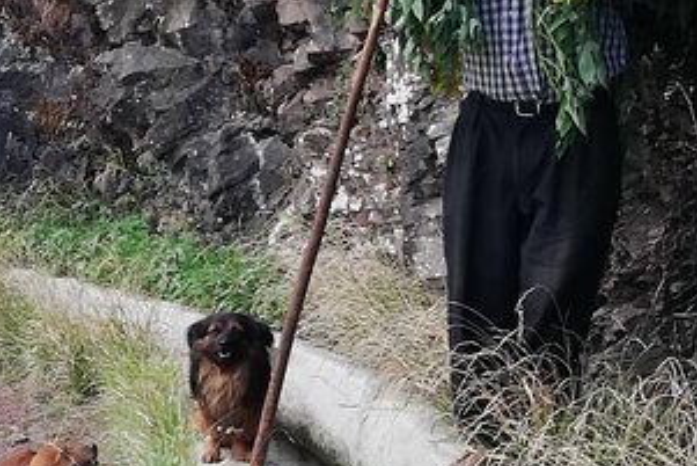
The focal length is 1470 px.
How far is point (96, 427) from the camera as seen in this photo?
6798 mm

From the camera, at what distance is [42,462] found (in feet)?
15.8

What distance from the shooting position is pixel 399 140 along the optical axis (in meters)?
7.27

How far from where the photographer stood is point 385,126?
7.87 meters

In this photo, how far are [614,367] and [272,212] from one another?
4985mm

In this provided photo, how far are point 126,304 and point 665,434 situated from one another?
4.58m

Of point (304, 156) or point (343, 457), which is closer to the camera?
point (343, 457)

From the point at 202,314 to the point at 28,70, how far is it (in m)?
4.17

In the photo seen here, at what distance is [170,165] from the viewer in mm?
10411

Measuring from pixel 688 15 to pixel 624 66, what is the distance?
0.57m

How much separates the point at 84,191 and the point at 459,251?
6.97 meters

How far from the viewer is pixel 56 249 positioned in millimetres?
10035

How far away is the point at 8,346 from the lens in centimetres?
798

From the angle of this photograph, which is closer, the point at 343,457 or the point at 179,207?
the point at 343,457

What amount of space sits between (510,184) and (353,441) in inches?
65.5

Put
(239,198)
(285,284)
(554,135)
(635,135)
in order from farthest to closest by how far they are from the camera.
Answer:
(239,198) → (285,284) → (635,135) → (554,135)

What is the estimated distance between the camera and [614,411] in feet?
14.2

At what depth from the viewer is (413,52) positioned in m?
4.63

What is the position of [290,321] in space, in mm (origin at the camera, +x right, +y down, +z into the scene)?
(-187, 287, 4919)

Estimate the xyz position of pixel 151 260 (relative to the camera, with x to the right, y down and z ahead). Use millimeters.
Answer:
(-1205, 165, 9305)

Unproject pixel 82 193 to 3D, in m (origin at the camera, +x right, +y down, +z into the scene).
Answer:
(-1.93, -0.30, 11.02)

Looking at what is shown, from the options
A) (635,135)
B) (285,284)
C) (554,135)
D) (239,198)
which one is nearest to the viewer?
(554,135)

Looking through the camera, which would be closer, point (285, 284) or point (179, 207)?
point (285, 284)
